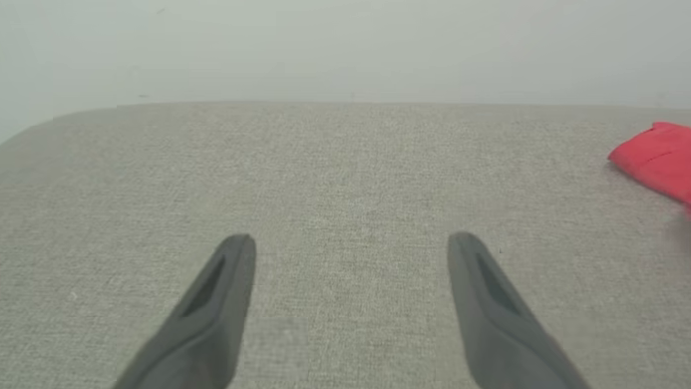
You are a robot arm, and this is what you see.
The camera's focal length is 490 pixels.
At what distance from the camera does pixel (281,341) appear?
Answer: About 8.2 in.
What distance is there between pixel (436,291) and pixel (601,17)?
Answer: Looks like 17.3 in.
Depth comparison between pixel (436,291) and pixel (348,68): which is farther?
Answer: Pixel (348,68) is farther.
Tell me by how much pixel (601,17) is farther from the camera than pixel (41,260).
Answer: 9.6 in behind.
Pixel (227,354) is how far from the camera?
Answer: It's 3.3 in away.
